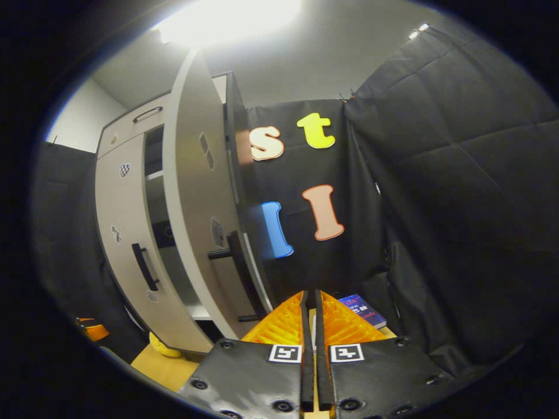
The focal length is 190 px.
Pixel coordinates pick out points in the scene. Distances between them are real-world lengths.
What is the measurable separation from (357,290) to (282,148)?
1.025 metres

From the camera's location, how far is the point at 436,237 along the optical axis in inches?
21.53

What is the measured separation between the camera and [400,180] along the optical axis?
0.699m

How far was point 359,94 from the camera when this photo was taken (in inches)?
32.19

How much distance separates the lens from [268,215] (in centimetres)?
87.7

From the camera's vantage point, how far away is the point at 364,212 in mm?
942

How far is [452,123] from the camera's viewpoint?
335 millimetres

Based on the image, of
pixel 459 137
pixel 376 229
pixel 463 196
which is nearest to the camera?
pixel 459 137

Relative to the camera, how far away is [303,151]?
0.977m

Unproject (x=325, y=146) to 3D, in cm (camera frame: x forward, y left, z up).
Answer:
(98.8, -24.9, 41.0)

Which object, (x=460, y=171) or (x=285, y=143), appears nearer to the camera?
(x=460, y=171)

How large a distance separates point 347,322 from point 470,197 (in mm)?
611

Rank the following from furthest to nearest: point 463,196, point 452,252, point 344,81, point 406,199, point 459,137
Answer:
point 344,81
point 406,199
point 452,252
point 463,196
point 459,137

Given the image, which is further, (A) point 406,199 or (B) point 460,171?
(A) point 406,199

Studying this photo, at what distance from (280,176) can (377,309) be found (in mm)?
1057

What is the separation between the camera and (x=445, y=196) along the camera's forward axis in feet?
1.496

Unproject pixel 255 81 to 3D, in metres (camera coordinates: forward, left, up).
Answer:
(1.031, 0.215, 1.019)

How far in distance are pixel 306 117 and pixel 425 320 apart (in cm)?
148.2

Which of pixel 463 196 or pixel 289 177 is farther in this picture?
pixel 289 177

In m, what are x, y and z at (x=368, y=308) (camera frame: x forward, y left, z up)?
(0.568, -0.328, -0.435)

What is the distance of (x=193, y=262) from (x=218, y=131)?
29.0cm

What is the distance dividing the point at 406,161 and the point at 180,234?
2.637 ft

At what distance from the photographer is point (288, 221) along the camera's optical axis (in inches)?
36.49
